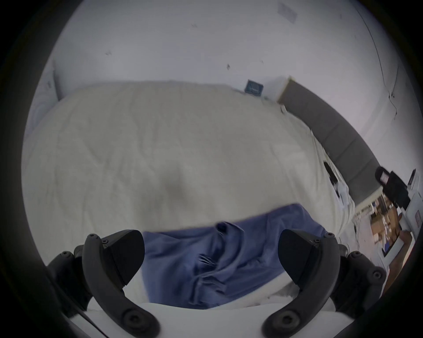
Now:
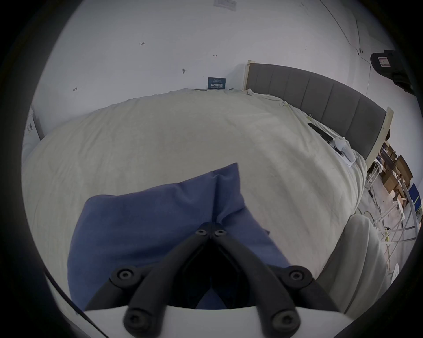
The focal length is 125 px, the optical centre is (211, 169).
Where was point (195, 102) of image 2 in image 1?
[243, 115]
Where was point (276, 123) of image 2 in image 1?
[302, 160]
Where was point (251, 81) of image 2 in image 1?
[286, 97]
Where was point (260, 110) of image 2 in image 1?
[293, 140]
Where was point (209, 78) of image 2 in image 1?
[249, 81]
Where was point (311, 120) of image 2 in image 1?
[327, 159]
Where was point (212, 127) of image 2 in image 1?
[263, 156]
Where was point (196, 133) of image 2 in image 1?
[253, 161]
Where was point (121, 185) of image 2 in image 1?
[209, 203]
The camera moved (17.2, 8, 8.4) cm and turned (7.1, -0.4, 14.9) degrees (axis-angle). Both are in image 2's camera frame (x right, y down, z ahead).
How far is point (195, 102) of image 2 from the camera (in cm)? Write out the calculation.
In image 1: (243, 115)
Lens distortion: too large to triangulate
Depth by eye ≈ 52.5 cm
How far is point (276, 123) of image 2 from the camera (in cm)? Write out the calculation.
In image 1: (302, 160)
Lens distortion: too large to triangulate
Depth by eye ≈ 41.5 cm
